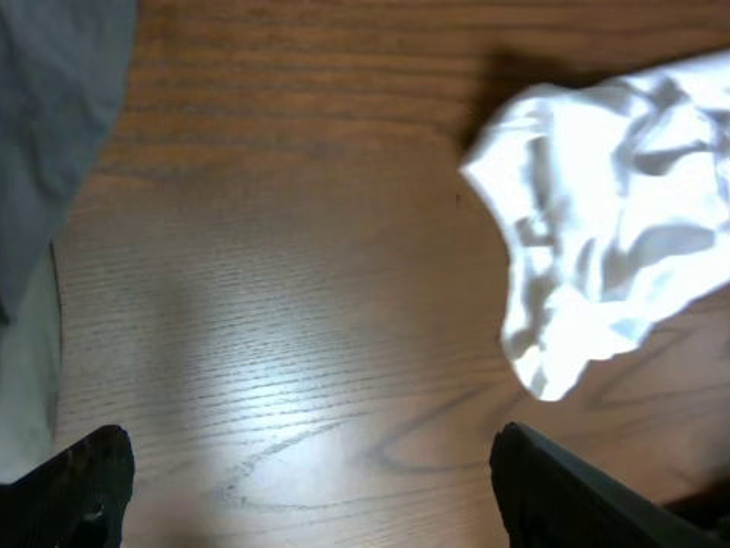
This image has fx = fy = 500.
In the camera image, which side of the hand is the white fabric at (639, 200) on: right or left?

right

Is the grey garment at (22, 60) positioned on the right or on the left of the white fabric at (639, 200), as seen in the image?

left

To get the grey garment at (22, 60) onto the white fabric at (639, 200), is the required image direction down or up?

down

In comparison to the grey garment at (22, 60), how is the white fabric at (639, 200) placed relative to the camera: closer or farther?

farther

